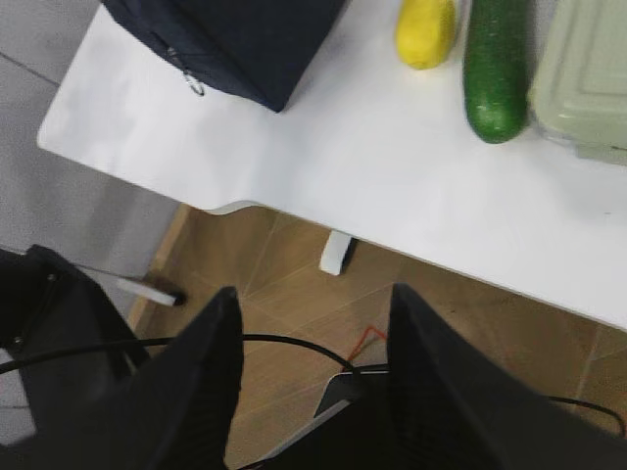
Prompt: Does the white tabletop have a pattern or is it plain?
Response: It's plain white with no visible pattern.

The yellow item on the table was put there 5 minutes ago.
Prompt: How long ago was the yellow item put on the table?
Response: 5 minutes ago

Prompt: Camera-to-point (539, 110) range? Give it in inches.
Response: approximately 11.3 inches

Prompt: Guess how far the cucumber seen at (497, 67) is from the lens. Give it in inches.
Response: approximately 12.8 inches

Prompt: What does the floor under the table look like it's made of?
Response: It looks like wood or wood-effect flooring.

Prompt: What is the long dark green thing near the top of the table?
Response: It looks like a cucumber.

